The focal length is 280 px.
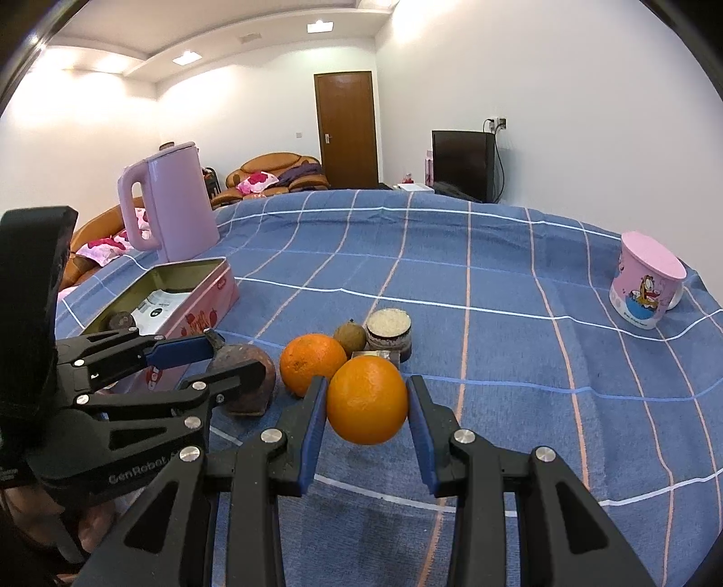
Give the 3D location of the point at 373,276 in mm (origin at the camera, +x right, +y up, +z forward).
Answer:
(10, 39, 318)

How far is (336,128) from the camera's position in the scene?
11.795 ft

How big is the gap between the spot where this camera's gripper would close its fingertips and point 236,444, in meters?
0.100

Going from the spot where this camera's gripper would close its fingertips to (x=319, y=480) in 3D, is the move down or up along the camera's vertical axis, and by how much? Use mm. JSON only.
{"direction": "down", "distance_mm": 60}

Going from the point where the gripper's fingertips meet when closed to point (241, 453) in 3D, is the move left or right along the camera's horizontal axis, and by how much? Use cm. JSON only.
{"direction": "left", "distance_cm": 3.5}

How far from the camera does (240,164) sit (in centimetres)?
351.4

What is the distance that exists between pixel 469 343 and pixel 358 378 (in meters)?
0.139

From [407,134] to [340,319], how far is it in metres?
3.285

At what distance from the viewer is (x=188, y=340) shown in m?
0.155

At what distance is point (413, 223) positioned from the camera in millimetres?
375

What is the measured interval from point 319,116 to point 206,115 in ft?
5.898

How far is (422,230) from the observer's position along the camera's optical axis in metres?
0.369

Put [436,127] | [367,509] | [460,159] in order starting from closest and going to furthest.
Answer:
1. [367,509]
2. [460,159]
3. [436,127]

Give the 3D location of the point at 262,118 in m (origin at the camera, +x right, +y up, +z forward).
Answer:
(-1.533, 2.880, 3.225)

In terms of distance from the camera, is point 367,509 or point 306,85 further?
point 306,85

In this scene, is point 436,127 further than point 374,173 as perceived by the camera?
No

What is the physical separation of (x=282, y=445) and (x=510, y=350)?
194 mm

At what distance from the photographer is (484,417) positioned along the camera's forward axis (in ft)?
0.517

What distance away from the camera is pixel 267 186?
306.5 cm

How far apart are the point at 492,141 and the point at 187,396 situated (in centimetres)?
167.5

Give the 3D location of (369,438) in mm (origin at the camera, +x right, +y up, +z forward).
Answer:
(2, -51, 102)

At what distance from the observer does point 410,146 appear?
273.2 cm

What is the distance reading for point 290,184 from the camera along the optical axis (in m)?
3.109

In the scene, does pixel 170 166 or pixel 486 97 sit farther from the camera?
pixel 486 97

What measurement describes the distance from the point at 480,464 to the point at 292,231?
43.8 cm

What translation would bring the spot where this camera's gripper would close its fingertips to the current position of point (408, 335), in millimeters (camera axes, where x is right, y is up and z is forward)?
(31, 19, 70)

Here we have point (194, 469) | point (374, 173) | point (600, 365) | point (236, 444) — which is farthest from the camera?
point (374, 173)
